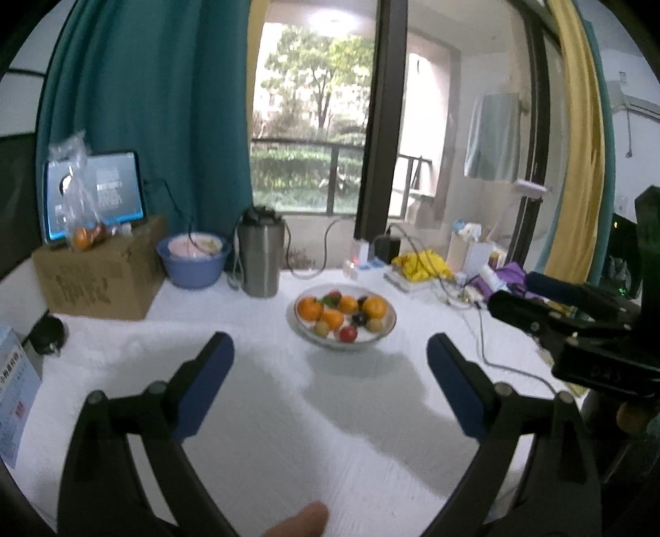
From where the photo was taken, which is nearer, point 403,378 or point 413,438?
point 413,438

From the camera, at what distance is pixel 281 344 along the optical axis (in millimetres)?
372

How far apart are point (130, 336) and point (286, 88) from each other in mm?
661

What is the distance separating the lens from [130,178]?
0.395m

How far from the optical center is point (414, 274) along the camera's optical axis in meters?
0.558

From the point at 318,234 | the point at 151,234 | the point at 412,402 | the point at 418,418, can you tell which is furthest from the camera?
the point at 318,234

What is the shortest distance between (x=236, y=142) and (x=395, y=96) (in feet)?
1.392

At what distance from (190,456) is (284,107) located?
72.9cm

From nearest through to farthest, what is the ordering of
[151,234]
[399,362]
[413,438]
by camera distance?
1. [413,438]
2. [399,362]
3. [151,234]

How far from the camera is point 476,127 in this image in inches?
27.65

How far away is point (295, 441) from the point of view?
0.227m

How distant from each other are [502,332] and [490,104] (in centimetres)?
83.5

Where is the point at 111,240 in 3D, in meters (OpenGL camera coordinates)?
(-0.383, 0.046, -0.325)

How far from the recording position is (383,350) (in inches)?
15.08

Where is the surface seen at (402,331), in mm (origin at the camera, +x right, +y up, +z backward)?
(134, -116, -429)

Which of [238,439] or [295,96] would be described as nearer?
[238,439]

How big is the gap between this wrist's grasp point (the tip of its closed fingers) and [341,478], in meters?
0.189

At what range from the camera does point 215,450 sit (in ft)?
0.640

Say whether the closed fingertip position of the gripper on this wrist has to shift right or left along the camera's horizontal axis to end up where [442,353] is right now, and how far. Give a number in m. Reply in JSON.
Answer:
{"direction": "right", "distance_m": 0.049}

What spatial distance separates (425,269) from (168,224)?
0.618 m

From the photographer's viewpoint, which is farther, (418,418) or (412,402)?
(412,402)

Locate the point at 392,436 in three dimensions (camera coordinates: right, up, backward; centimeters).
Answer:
(7.5, -19.8, -24.0)

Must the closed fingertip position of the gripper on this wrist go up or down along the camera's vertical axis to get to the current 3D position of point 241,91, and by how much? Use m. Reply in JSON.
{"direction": "up", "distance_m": 0.345}

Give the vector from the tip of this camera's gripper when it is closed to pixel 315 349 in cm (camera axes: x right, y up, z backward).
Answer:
(-1.8, -9.2, -24.2)

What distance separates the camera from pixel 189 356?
31.1cm

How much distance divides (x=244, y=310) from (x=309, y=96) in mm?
558

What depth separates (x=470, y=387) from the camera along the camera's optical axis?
0.071 meters
